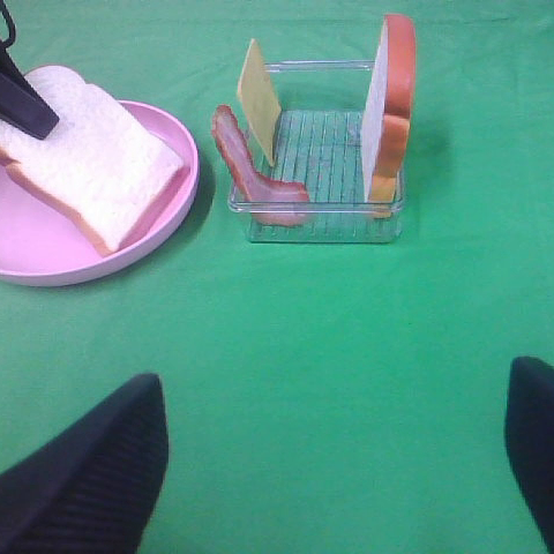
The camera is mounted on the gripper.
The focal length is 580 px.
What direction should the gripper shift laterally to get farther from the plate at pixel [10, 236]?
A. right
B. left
A. right

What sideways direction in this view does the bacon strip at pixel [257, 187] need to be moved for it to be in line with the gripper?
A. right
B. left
A. right

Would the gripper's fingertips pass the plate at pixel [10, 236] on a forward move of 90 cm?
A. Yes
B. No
A. Yes

